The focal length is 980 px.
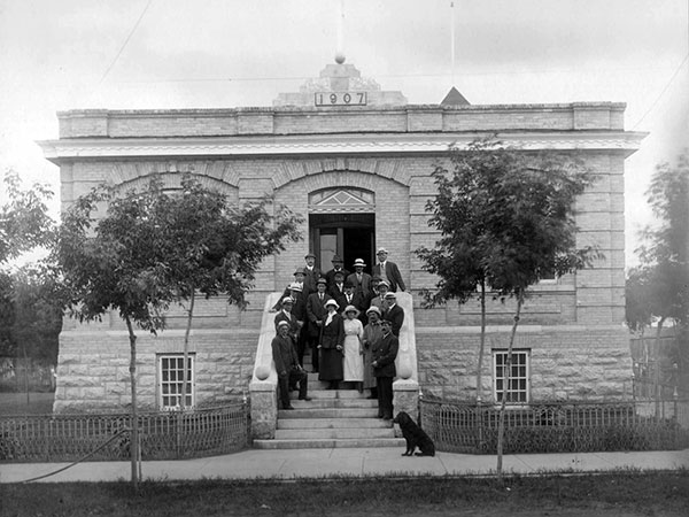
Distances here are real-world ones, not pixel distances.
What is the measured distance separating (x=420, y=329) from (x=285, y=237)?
3734mm

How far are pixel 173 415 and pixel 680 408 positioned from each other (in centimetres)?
834

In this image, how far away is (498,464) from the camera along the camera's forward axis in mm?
13188

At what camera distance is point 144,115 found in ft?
74.8

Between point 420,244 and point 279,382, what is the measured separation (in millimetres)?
6105

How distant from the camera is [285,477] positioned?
43.8 ft

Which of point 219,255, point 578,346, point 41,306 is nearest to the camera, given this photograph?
point 41,306

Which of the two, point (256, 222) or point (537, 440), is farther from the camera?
point (256, 222)

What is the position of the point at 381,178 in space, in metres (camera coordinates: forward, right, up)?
(22.75, 0.87, 1.85)

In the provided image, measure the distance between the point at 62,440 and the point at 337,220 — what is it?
9383 mm

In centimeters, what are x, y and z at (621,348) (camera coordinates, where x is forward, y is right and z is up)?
(2223, 629, -204)

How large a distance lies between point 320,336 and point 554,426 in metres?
4.90

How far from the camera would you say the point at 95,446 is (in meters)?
15.7

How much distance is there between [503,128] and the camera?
22.5 meters

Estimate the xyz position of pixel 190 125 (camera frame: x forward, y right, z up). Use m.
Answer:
(22.75, -3.58, 3.08)

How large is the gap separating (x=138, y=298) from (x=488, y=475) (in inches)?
209

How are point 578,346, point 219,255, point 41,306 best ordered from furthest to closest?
point 578,346, point 219,255, point 41,306

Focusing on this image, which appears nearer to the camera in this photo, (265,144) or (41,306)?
(41,306)

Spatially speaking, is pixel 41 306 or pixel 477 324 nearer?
pixel 41 306

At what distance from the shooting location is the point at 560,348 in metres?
22.3

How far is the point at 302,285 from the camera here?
19891 millimetres

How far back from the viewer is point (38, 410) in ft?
98.1

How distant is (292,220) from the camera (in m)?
19.5
